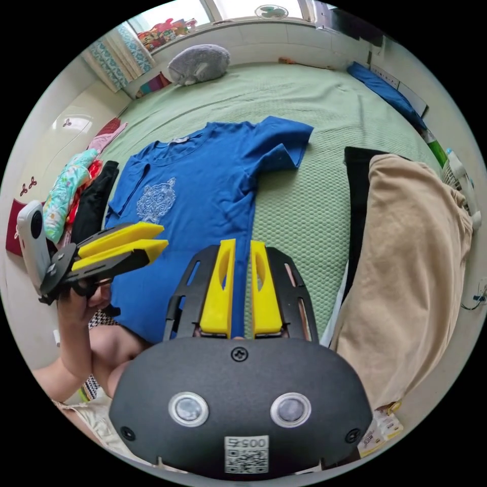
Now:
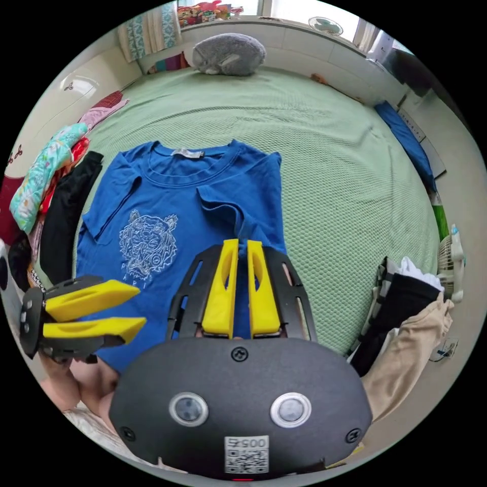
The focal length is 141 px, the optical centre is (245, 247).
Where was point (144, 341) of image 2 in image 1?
[151, 277]
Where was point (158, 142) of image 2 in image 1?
[158, 141]
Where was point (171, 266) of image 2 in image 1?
[171, 209]
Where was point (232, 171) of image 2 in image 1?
[210, 141]
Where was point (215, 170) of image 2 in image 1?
[198, 144]
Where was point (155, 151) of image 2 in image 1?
[157, 147]
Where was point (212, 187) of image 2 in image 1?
[197, 155]
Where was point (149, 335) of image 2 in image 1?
[155, 269]
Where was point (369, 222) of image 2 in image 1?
[332, 144]
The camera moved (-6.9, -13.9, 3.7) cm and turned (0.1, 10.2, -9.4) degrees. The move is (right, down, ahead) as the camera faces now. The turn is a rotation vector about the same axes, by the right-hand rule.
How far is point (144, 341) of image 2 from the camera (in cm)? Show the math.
Same point in image 1: (151, 277)
Lens distortion: too large to triangulate
Depth: about 17.8 cm
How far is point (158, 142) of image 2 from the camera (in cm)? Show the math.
Same point in image 1: (158, 141)
Lens distortion: too large to triangulate
Depth: about 24.4 cm
